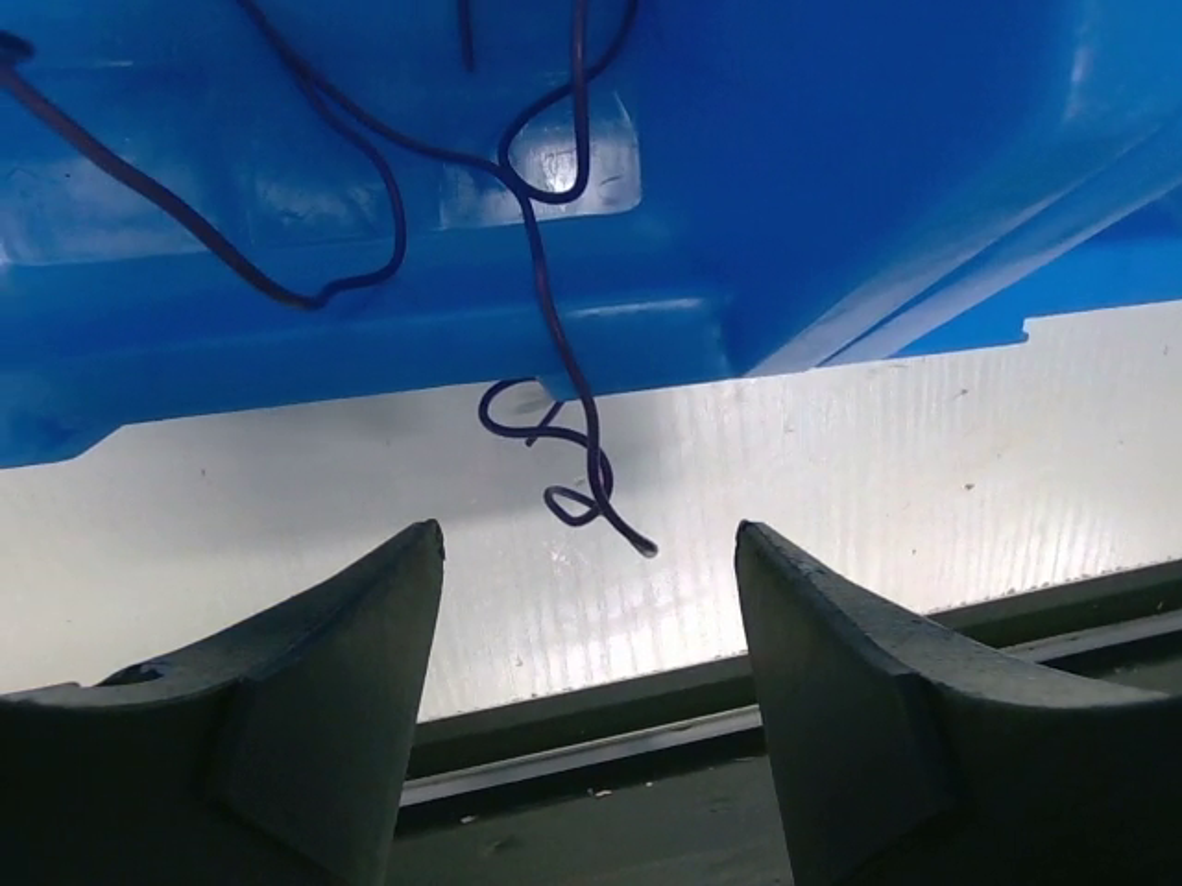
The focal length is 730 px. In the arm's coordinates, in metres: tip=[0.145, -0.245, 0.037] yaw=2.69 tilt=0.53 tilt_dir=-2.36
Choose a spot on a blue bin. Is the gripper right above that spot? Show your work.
Blue bin: at (822, 176)
Where the gripper would land: (565, 480)
Gap right in the picture ≈ 0.018 m
Gap up in the picture ≈ 0.071 m
Picture right, in the arm's axes = (cos(yaw), sin(yaw)) = (cos(2.69), sin(2.69)) = (-0.900, 0.436)
Picture up, in the arm's axes = (-sin(yaw), cos(yaw)) = (-0.436, -0.900)
Move = gap right · picture right + gap up · picture up = 0.018 · (-0.900, 0.436) + 0.071 · (-0.436, -0.900) = (-0.047, -0.056) m
Target = tip + move = (0.145, -0.245) + (-0.047, -0.056) = (0.098, -0.301) m
Length of the move = √((-0.047)² + (-0.056)²) = 0.073 m
Lined up (within 0.02 m)? 0.073 ≥ 0.02, so no
